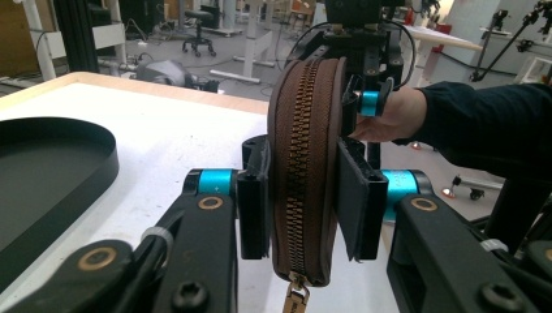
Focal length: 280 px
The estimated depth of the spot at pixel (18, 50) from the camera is 190.9 centimetres.
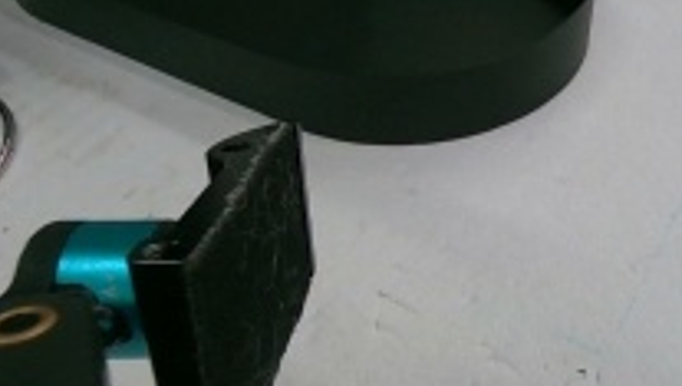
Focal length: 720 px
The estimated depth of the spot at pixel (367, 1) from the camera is 32.5 centimetres.
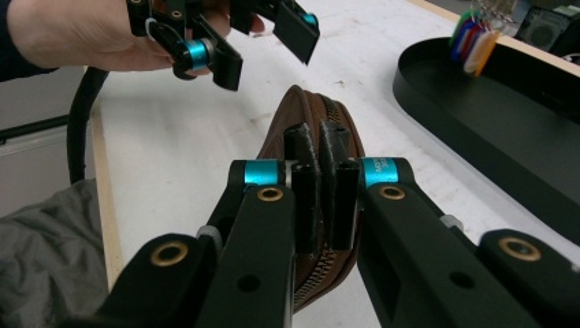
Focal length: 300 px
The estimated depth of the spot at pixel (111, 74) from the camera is 37.5 centimetres.
